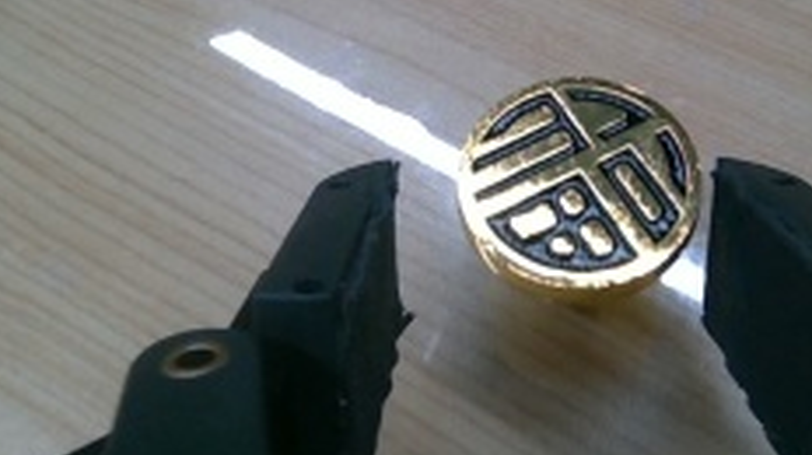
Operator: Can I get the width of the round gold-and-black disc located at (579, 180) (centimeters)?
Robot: roughly 3.2 centimeters
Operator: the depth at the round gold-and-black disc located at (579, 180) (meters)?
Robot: Depth: 0.103 meters.
